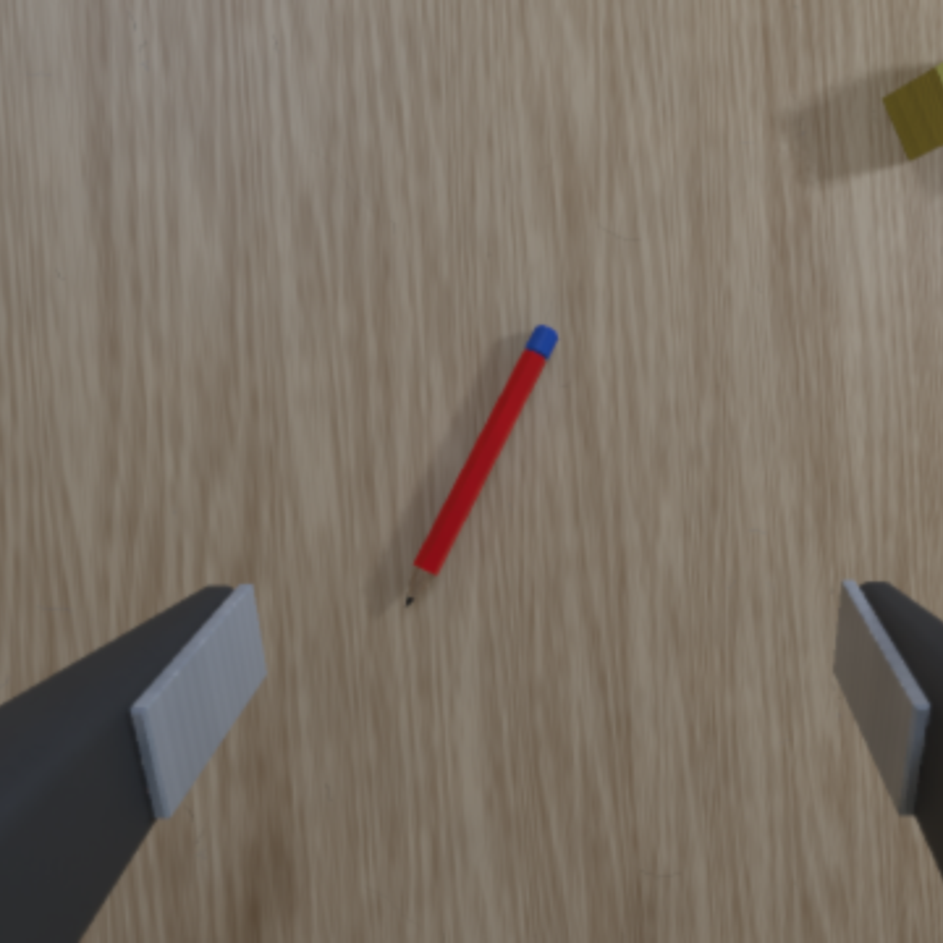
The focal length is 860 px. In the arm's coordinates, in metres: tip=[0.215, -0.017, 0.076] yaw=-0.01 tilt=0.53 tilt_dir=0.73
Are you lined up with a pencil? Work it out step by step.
Pencil: at (480, 459)
Spot straight below the gripper: (404, 560)
Offset right in the picture ≈ 0.022 m
Offset up in the picture ≈ 0.031 m
Picture right, in the arm's axes = (cos(yaw), sin(yaw)) = (cos(-0.01), sin(-0.01)) = (1.000, -0.010)
Picture up, in the arm's axes = (-sin(yaw), cos(yaw)) = (0.010, 1.000)
Move = offset right × picture right + offset up × picture up = 0.022 × (1.000, -0.010) + 0.031 × (0.010, 1.000) = (0.022, 0.031) m
Target = tip + move = (0.215, -0.017) + (0.022, 0.031) = (0.237, 0.014) m
Distance to move = √(0.022² + 0.031²) = 0.038 m
Lined up (within 0.02 m)? 0.038 ≥ 0.02, so no
